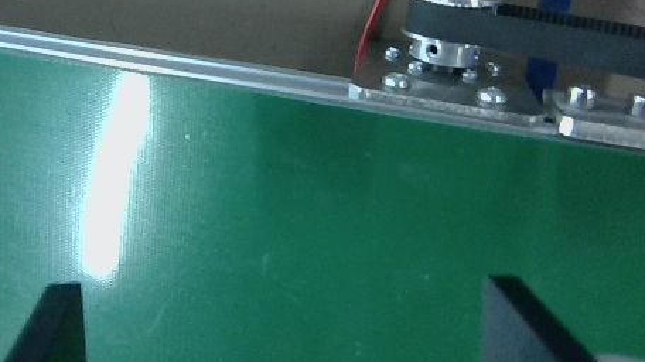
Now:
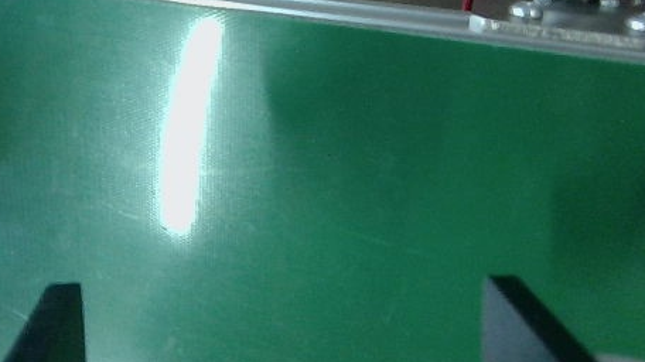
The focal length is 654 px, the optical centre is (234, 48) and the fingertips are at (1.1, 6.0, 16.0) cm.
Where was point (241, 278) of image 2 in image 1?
[168, 312]
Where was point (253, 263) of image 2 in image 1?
[181, 297]
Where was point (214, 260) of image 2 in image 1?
[144, 293]
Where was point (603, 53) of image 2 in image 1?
[455, 120]
